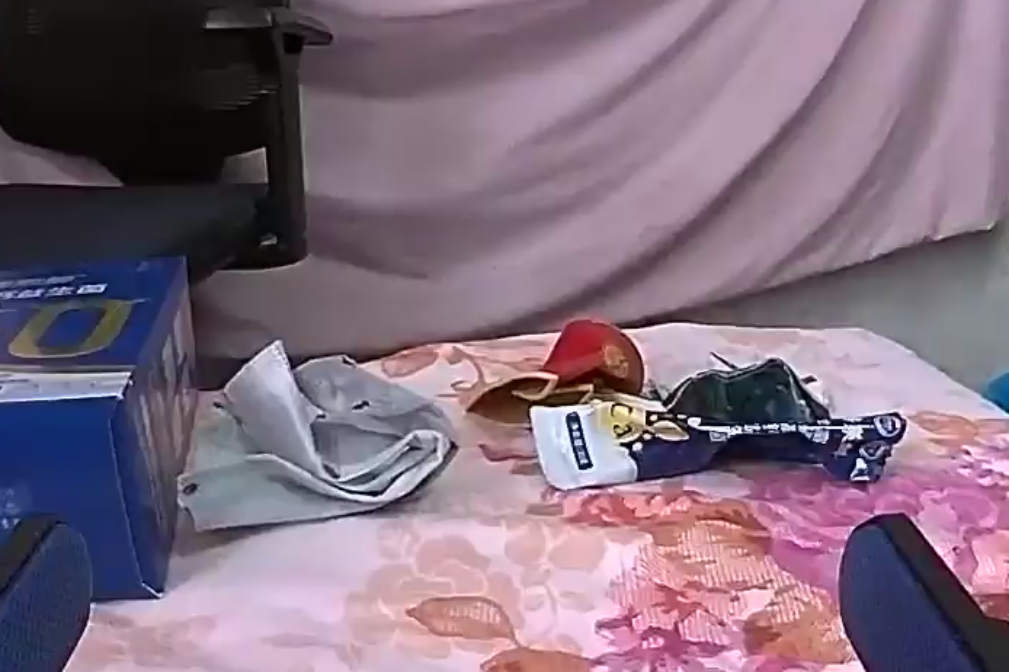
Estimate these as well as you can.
object width the crumpled grey cloth: 6.0 cm
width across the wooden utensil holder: no wooden utensil holder visible
black office chair (x, y): (147, 74)
